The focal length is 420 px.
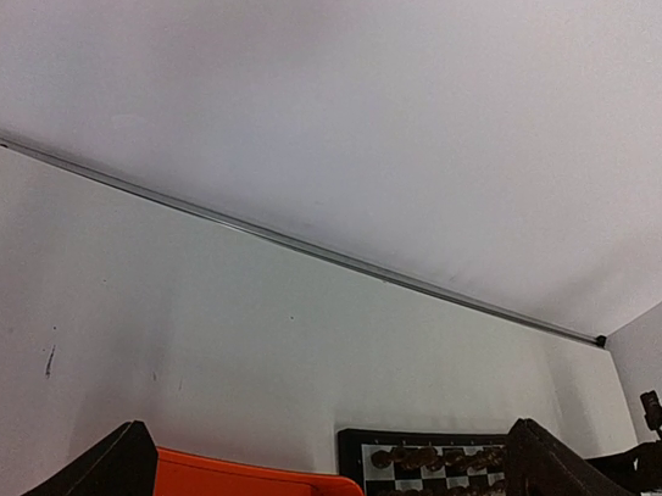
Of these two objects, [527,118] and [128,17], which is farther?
[527,118]

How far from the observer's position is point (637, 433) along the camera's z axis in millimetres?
638

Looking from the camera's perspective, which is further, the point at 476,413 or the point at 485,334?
the point at 485,334

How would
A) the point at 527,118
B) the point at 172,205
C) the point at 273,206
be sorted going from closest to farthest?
the point at 527,118, the point at 172,205, the point at 273,206

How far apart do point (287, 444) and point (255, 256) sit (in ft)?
0.62

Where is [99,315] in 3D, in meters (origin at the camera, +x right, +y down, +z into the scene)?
(-0.184, 0.054, 0.293)

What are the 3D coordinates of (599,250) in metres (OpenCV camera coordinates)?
(0.403, 0.005, 0.535)

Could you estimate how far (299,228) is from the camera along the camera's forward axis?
47.0cm

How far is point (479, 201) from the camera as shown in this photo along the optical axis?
451 millimetres

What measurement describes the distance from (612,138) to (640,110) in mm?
47

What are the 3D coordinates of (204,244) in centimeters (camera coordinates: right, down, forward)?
(-12.3, -0.3, 39.0)

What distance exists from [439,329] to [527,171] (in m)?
0.22

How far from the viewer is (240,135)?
1.213 feet

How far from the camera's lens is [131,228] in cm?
35.5

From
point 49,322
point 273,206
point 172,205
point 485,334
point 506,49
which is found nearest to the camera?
point 49,322

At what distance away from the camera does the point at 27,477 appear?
7.65 inches

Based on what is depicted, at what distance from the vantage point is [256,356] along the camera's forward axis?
1.145 ft

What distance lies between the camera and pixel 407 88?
0.34 metres

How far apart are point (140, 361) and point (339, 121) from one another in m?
0.27

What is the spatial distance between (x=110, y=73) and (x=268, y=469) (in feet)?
1.11

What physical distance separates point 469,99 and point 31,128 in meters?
0.43

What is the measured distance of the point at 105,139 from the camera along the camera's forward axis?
0.36 metres

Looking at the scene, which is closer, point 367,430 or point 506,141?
point 367,430
